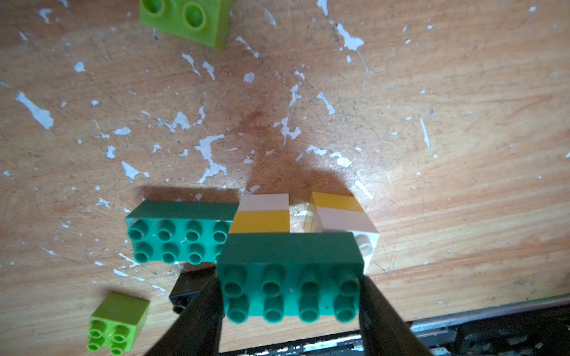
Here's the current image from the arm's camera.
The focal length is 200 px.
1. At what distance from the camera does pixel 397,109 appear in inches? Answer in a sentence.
The depth is 4.8 inches.
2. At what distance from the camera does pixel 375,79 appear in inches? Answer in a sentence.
The depth is 4.5 inches.
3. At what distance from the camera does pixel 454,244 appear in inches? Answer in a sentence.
The depth is 6.5 inches.
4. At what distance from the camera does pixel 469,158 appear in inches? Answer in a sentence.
The depth is 5.4 inches.
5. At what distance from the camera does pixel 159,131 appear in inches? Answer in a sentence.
The depth is 4.7 inches.
